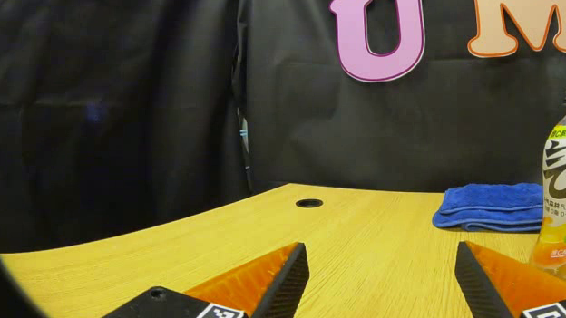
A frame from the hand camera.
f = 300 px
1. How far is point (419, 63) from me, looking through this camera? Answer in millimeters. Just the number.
621
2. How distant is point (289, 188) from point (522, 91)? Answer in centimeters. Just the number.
64.8
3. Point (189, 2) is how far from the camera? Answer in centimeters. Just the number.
73.9
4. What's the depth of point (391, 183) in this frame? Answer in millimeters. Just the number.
742
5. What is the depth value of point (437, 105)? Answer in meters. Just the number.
0.620
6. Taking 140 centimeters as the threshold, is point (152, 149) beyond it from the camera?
no
